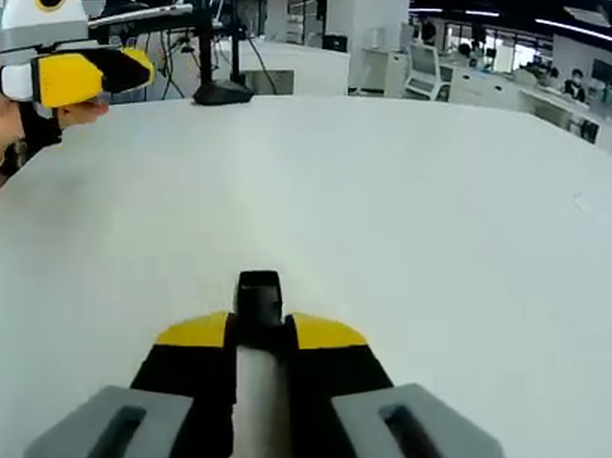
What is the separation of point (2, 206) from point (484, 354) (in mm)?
359

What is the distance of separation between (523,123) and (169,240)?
2.685 ft

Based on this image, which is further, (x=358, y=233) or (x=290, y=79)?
(x=290, y=79)

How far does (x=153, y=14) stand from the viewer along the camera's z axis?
1.660 ft

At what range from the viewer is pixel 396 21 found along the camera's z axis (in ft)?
12.53

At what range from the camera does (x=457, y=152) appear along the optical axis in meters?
0.37

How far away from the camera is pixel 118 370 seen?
0.364ft

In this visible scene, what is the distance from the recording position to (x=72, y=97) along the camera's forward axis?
119mm

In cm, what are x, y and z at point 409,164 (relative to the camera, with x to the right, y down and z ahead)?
(11.3, -6.5, 32.1)

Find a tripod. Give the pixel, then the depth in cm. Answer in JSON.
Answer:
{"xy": [223, 94], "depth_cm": 45.1}

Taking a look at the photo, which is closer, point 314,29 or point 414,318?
point 414,318

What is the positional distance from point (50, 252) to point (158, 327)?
100mm

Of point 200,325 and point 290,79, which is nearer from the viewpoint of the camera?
point 200,325

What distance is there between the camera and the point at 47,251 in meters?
0.15

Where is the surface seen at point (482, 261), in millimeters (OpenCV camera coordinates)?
(124, 27, 195)

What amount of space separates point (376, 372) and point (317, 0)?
5920 mm

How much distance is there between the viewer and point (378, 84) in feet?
13.05

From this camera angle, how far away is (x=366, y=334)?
0.14m
